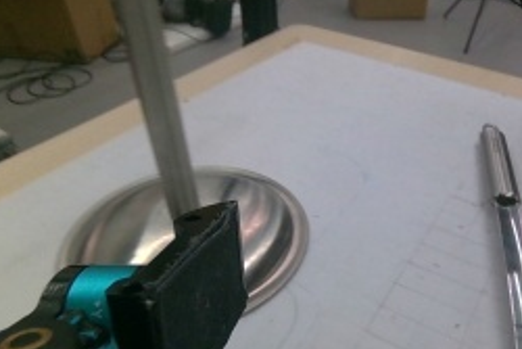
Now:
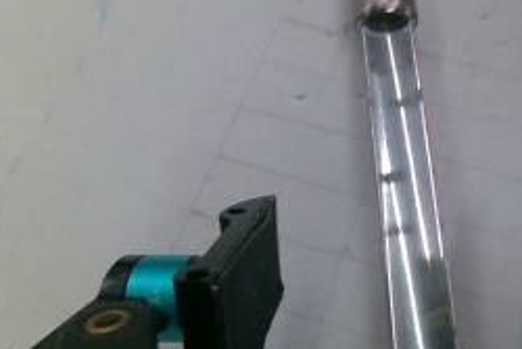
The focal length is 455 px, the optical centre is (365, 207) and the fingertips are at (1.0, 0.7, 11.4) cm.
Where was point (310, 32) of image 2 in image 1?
[464, 203]
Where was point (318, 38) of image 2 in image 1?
[468, 206]
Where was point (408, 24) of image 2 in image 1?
[517, 203]
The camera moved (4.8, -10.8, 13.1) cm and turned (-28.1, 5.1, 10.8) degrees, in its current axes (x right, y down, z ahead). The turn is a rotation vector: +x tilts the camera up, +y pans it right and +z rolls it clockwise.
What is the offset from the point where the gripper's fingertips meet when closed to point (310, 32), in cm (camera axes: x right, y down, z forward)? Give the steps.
Match in image 1: (464, 203)
Lens distortion: small
With the camera's turn undone = (464, 203) rotated by (28.1, -5.1, -10.8) degrees = (407, -56)
Parallax in x = 407 - 310 = 97 px
Pixels from centre = 407 - 365 = 42 px
Depth = (focal length * move right - pixels from centre * move ahead) / parallax = (455 * 4.8 - 42 * 13.1) / 97 = (2184 - 550.2) / 97 = 1633.8 / 97 = 16.8 cm
Right of the camera = (x - centre x) * depth / focal length = (310 - 365) * 16.8 / 455 = -2.0 cm
Down from the camera = (y - centre y) * depth / focal length = (32 - 207) * 16.8 / 455 = -6.5 cm
Offset = (right, down, depth) - fingertips = (-2.0, -6.5, 16.8) - (1.0, 0.7, 11.4) = (-3.0, -7.2, 5.4) cm
Between the fingers? no
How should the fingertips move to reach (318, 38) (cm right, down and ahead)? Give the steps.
Match in image 1: (468, 206)
Lens distortion: small
With the camera's turn undone = (468, 206) rotated by (28.1, -5.1, -10.8) degrees = (412, -53)
Parallax in x = 412 - 318 = 94 px
Pixels from centre = 412 - 365 = 47 px
Depth = (focal length * move right - pixels from centre * move ahead) / parallax = (455 * 4.8 - 47 * 13.1) / 94 = (2184 - 615.7) / 94 = 1568.3 / 94 = 16.7 cm
Right of the camera = (x - centre x) * depth / focal length = (318 - 365) * 16.7 / 455 = -1.7 cm
Down from the camera = (y - centre y) * depth / focal length = (38 - 207) * 16.7 / 455 = -6.2 cm
Offset = (right, down, depth) - fingertips = (-1.7, -6.2, 16.7) - (1.0, 0.7, 11.4) = (-2.7, -6.9, 5.3) cm
Between the fingers? no
